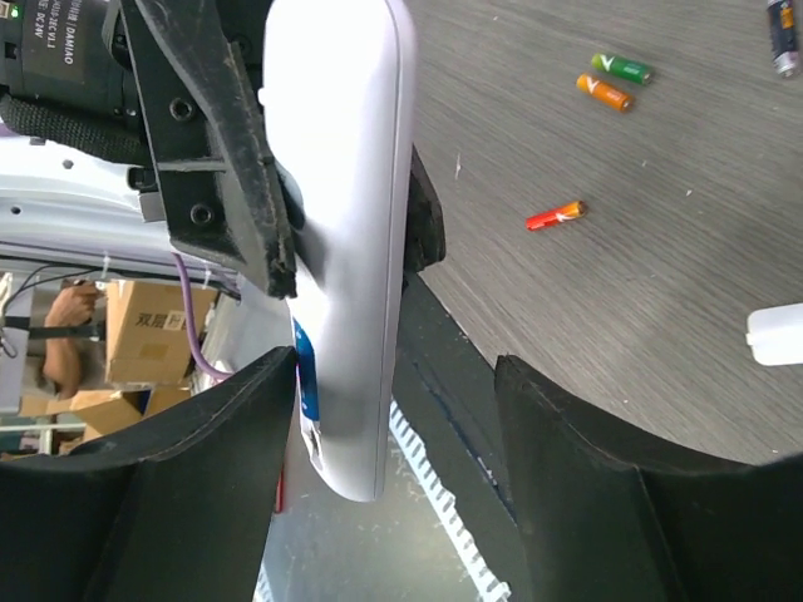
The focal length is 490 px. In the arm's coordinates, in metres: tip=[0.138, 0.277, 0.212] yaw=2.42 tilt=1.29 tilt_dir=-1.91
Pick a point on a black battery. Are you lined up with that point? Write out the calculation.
Black battery: at (782, 50)
Going straight down, the gripper lands at: (680, 383)
Offset right in the image ≈ 0.072 m
Offset up in the image ≈ 0.155 m
Image right, in the arm's axes = (cos(yaw), sin(yaw)) = (cos(2.42), sin(2.42)) = (-0.751, 0.661)
Image up, in the arm's axes = (-sin(yaw), cos(yaw)) = (-0.661, -0.751)
Move = offset right × image right + offset up × image up = 0.072 × (-0.751, 0.661) + 0.155 × (-0.661, -0.751) = (-0.157, -0.069) m
New position = tip + move = (0.138, 0.277) + (-0.157, -0.069) = (-0.019, 0.208) m
Length of the move = √((-0.157)² + (-0.069)²) = 0.171 m
Lined up (within 0.02 m)? 0.171 ≥ 0.02, so no
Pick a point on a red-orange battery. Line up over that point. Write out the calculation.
Red-orange battery: at (575, 210)
Going straight down, the gripper lands at: (680, 383)
Offset right in the image ≈ -0.047 m
Offset up in the image ≈ 0.112 m
Image right, in the arm's axes = (cos(yaw), sin(yaw)) = (cos(2.42), sin(2.42)) = (-0.751, 0.661)
Image up, in the arm's axes = (-sin(yaw), cos(yaw)) = (-0.661, -0.751)
Move = offset right × image right + offset up × image up = -0.047 × (-0.751, 0.661) + 0.112 × (-0.661, -0.751) = (-0.039, -0.115) m
New position = tip + move = (0.138, 0.277) + (-0.039, -0.115) = (0.099, 0.162) m
Length of the move = √((-0.039)² + (-0.115)²) = 0.121 m
Lined up before the move (within 0.02 m)? 0.121 ≥ 0.02, so no
